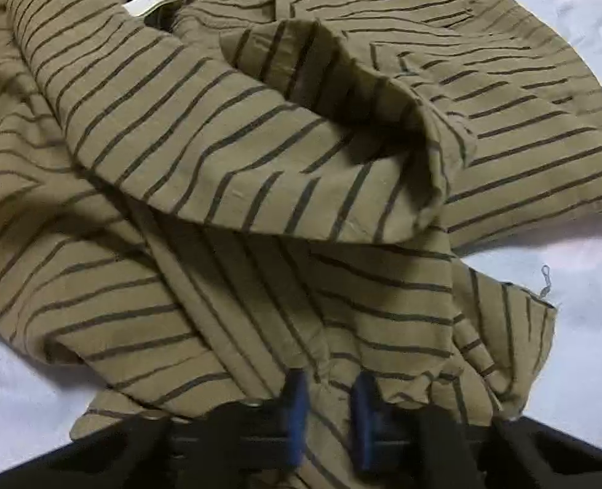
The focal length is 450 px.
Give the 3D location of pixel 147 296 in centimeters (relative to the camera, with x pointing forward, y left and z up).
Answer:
(14.2, 4.9, -1.6)

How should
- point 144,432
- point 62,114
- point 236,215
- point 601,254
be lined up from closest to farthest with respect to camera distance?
point 144,432 < point 236,215 < point 62,114 < point 601,254

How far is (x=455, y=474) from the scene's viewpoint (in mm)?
66

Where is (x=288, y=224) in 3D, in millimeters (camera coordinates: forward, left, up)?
(120, 3, 5)

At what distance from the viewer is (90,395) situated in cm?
16.6

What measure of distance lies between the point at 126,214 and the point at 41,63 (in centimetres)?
8.3

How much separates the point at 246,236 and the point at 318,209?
0.027 metres

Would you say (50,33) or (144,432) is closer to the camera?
(144,432)

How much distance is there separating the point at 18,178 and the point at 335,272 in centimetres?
12.0

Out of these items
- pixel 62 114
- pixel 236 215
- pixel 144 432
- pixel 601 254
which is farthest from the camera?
pixel 601 254

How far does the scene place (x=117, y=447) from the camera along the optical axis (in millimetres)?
78

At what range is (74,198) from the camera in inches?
5.79

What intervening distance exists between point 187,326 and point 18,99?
0.412 feet

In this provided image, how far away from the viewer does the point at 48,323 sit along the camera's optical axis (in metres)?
0.142

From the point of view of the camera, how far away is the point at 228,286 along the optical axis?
5.35 inches

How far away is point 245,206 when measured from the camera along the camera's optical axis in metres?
0.123

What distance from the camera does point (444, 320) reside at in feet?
0.428

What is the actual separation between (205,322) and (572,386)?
16.5 cm

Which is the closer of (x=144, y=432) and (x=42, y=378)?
(x=144, y=432)

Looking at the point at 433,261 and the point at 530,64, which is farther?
the point at 530,64

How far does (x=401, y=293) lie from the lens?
0.132 m

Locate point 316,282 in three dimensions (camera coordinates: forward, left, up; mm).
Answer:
(139, -5, -11)

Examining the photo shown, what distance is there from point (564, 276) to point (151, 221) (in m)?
0.190
